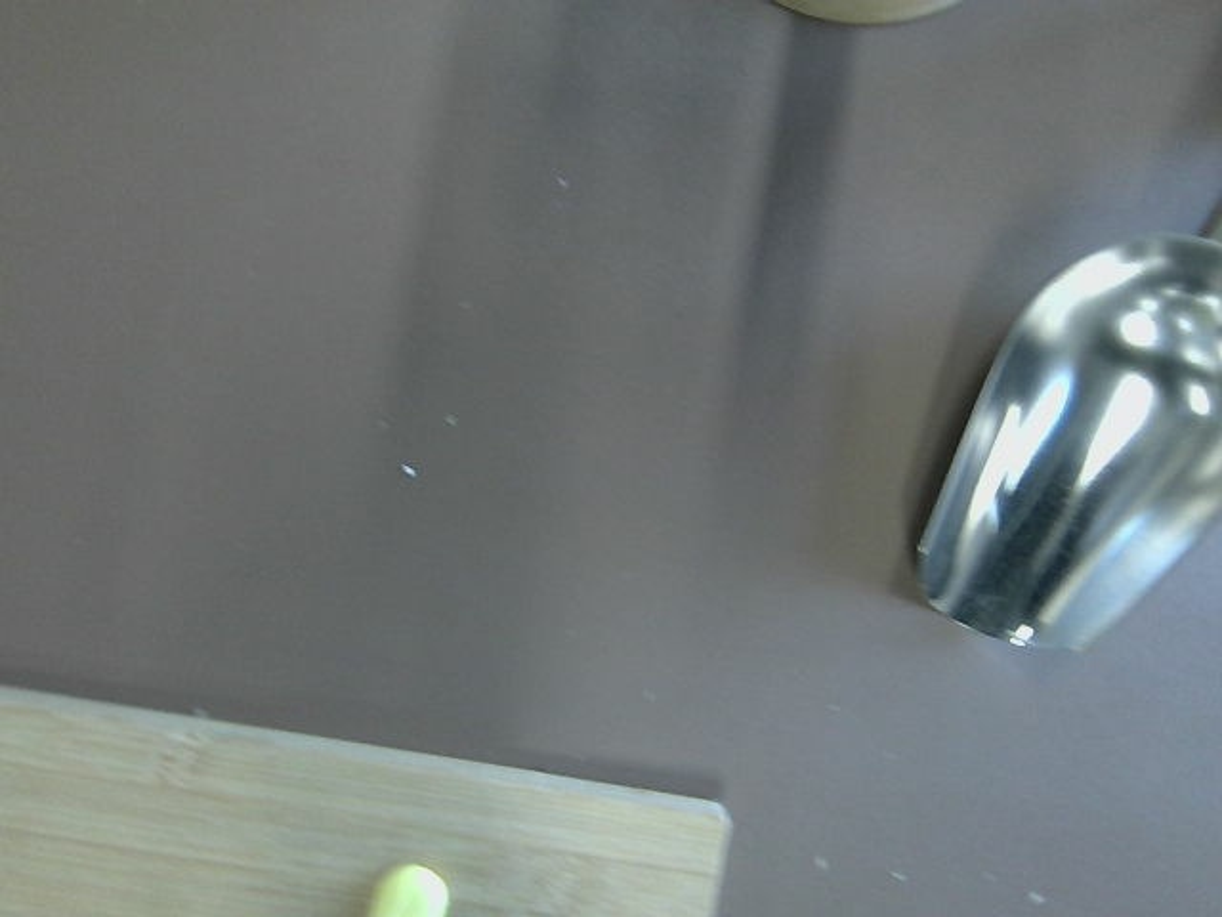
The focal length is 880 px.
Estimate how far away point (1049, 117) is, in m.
0.336
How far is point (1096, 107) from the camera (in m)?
0.337
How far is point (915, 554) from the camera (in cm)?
32.6
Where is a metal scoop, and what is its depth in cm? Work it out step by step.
Position in the image: (1083, 482)
Edge pixels: (1022, 644), (1187, 235)
Apparent size = √((1187 - 1022)² + (644 - 235)²) = 441 px
Physical size ≈ 15.0 cm
Depth = focal length · physical size / apparent size = 880 · 15.0 / 441 = 29.9 cm
